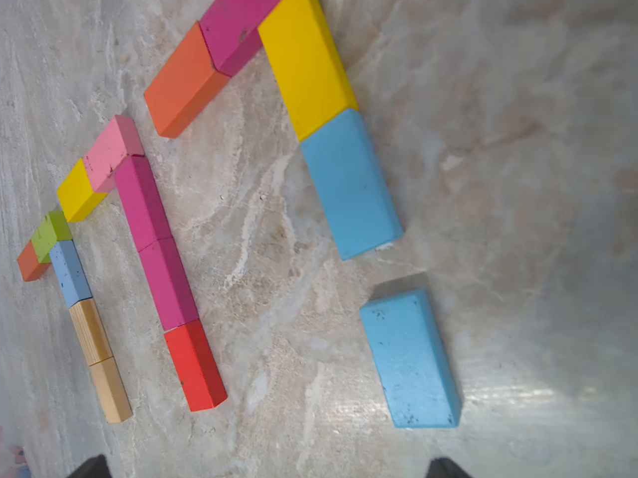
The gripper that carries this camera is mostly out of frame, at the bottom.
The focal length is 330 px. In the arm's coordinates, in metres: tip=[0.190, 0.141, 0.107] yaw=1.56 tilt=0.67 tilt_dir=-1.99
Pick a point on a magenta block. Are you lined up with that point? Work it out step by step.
Magenta block: pixel (230, 29)
Where the gripper would land, going straight down: (379, 367)
Offset right in the picture ≈ -0.089 m
Offset up in the picture ≈ 0.155 m
Picture right, in the arm's axes = (cos(yaw), sin(yaw)) = (cos(1.56), sin(1.56)) = (0.011, 1.000)
Picture up, in the arm's axes = (-sin(yaw), cos(yaw)) = (-1.000, 0.011)
Move = offset right · picture right + offset up · picture up = -0.089 · (0.011, 1.000) + 0.155 · (-1.000, 0.011) = (-0.156, -0.087) m
Target = tip + move = (0.190, 0.141) + (-0.156, -0.087) = (0.034, 0.054) m
Distance to move = √((-0.156)² + (-0.087)²) = 0.179 m
Lined up (within 0.02 m)? 0.179 ≥ 0.02, so no
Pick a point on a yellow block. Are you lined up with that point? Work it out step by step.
Yellow block: pixel (302, 60)
Where the gripper would land, going straight down: (379, 367)
Offset right in the picture ≈ -0.044 m
Offset up in the picture ≈ 0.133 m
Picture right, in the arm's axes = (cos(yaw), sin(yaw)) = (cos(1.56), sin(1.56)) = (0.011, 1.000)
Picture up, in the arm's axes = (-sin(yaw), cos(yaw)) = (-1.000, 0.011)
Move = offset right · picture right + offset up · picture up = -0.044 · (0.011, 1.000) + 0.133 · (-1.000, 0.011) = (-0.133, -0.043) m
Target = tip + move = (0.190, 0.141) + (-0.133, -0.043) = (0.057, 0.098) m
Distance to move = √((-0.133)² + (-0.043)²) = 0.140 m
Lined up (within 0.02 m)? 0.140 ≥ 0.02, so no
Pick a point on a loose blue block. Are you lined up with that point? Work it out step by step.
Loose blue block: pixel (412, 359)
Where the gripper would land, going straight down: (379, 367)
Offset right in the picture ≈ 0.014 m
Offset up in the picture ≈ 0.007 m
Picture right, in the arm's axes = (cos(yaw), sin(yaw)) = (cos(1.56), sin(1.56)) = (0.011, 1.000)
Picture up, in the arm's axes = (-sin(yaw), cos(yaw)) = (-1.000, 0.011)
Move = offset right · picture right + offset up · picture up = 0.014 · (0.011, 1.000) + 0.007 · (-1.000, 0.011) = (-0.007, 0.014) m
Target = tip + move = (0.190, 0.141) + (-0.007, 0.014) = (0.183, 0.155) m
Distance to move = √((-0.007)² + 0.014²) = 0.016 m
Lined up (within 0.02 m)? 0.016 < 0.02, so yes
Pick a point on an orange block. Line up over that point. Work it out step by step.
Orange block: pixel (185, 81)
Where the gripper would land, going straight down: (379, 367)
Offset right in the picture ≈ -0.124 m
Offset up in the picture ≈ 0.138 m
Picture right, in the arm's axes = (cos(yaw), sin(yaw)) = (cos(1.56), sin(1.56)) = (0.011, 1.000)
Picture up, in the arm's axes = (-sin(yaw), cos(yaw)) = (-1.000, 0.011)
Move = offset right · picture right + offset up · picture up = -0.124 · (0.011, 1.000) + 0.138 · (-1.000, 0.011) = (-0.139, -0.122) m
Target = tip + move = (0.190, 0.141) + (-0.139, -0.122) = (0.051, 0.019) m
Distance to move = √((-0.139)² + (-0.122)²) = 0.185 m
Already lined up (within 0.02 m)? 0.185 ≥ 0.02, so no
